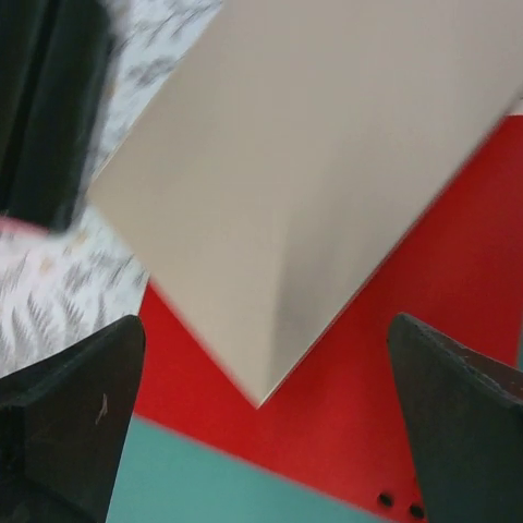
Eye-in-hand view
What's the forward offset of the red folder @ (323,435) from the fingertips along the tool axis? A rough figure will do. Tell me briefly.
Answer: 0.01 meters.
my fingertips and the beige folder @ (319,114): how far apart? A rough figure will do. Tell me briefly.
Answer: The fingertips are 0.17 meters from the beige folder @ (319,114).
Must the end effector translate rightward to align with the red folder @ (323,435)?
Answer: Yes.
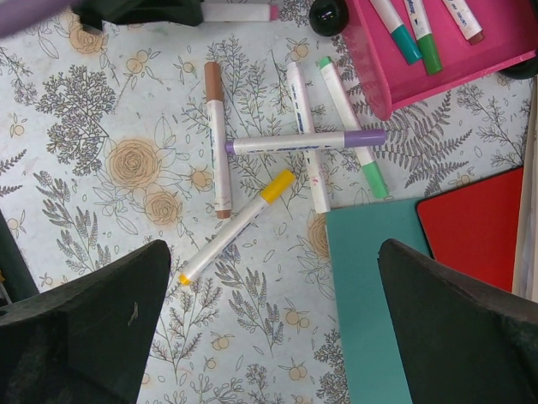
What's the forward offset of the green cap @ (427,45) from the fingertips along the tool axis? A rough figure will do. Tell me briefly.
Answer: 0.20 meters.
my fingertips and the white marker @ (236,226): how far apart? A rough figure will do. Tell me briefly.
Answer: The fingertips are 0.15 meters from the white marker @ (236,226).
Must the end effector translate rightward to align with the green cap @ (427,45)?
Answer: Yes.
